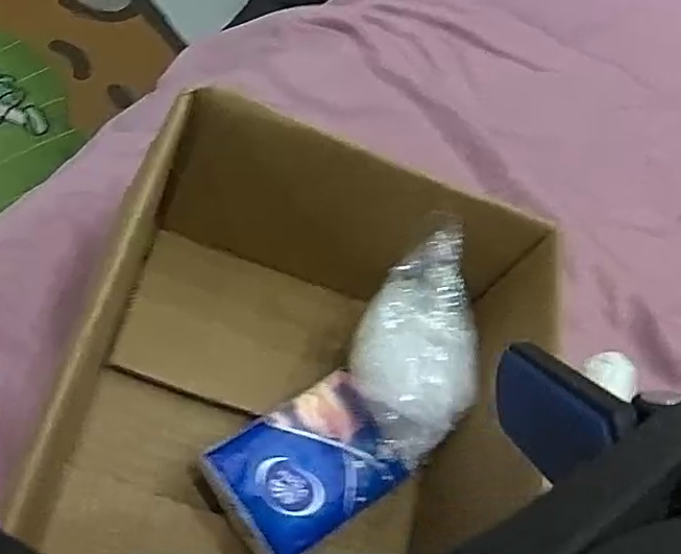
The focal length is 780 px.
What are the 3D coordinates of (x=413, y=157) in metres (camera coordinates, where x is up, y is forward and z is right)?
(0.062, 0.405, 0.039)

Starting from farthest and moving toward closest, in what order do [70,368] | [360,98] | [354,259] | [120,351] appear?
1. [360,98]
2. [354,259]
3. [120,351]
4. [70,368]

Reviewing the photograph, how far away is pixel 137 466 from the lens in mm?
286

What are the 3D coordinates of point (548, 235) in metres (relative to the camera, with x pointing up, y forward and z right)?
(0.014, 0.293, 0.080)

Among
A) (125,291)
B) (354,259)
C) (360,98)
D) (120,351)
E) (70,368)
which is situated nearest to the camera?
(70,368)

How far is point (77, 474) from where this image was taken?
0.272m

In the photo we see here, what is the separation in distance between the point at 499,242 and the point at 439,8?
0.231 metres

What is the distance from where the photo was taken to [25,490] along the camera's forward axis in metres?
0.185

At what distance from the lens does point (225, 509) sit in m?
0.278

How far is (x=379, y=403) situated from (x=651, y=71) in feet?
1.224

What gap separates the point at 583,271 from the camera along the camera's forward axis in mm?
397

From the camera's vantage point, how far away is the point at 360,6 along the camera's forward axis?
450 mm

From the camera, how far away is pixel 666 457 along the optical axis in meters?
0.085

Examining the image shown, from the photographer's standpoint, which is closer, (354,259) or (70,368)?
(70,368)

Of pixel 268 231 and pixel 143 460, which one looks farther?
pixel 268 231

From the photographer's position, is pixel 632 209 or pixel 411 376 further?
pixel 632 209

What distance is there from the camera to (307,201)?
30.1 centimetres

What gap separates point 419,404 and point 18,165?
68.8 cm

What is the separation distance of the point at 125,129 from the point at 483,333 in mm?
202

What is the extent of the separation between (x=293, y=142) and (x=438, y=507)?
0.152 metres

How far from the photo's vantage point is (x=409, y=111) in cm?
42.0

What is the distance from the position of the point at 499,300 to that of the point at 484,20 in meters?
0.247

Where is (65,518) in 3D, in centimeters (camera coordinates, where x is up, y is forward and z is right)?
(-9.1, 26.4, -9.7)
